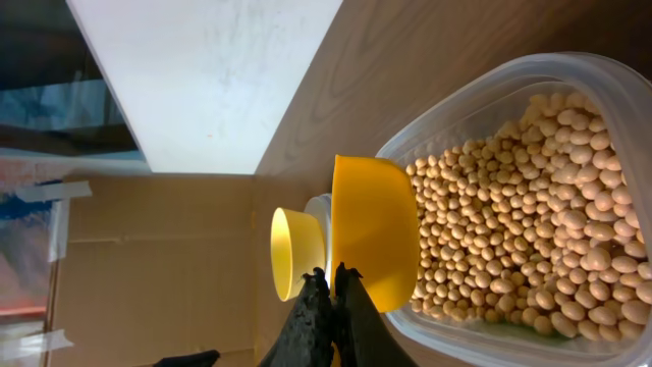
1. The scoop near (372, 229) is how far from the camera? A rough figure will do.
11cm
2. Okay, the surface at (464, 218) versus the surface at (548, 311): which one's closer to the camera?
the surface at (548, 311)
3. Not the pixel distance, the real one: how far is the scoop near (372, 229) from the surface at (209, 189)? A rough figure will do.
115cm
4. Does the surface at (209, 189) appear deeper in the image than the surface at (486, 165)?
yes
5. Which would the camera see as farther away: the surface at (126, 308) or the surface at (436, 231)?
the surface at (126, 308)
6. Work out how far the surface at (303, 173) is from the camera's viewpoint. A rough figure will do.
64cm
